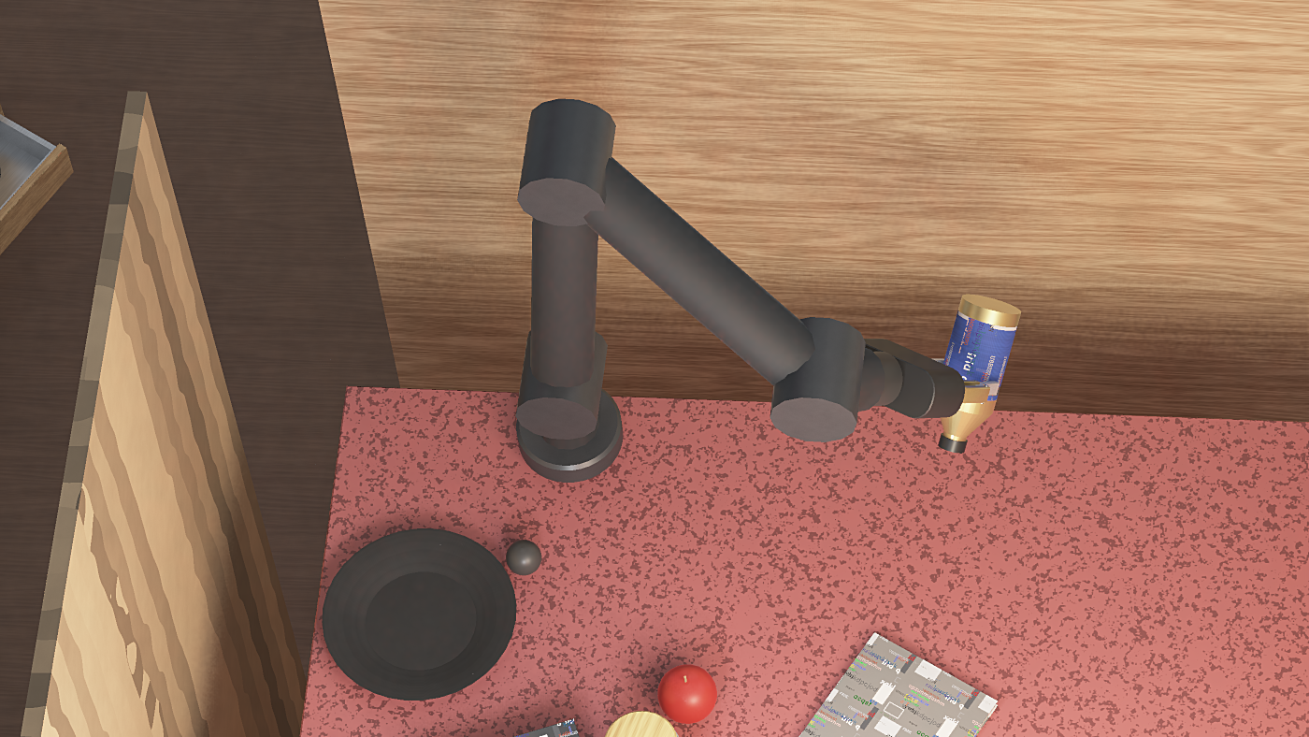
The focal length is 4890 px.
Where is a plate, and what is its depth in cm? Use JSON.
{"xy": [419, 614], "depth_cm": 538.7}
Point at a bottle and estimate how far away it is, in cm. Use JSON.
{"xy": [977, 360], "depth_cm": 524.7}
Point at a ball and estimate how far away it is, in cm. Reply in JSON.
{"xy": [524, 557], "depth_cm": 537.8}
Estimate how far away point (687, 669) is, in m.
5.272
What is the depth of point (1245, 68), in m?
5.297
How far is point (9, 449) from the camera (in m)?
6.546
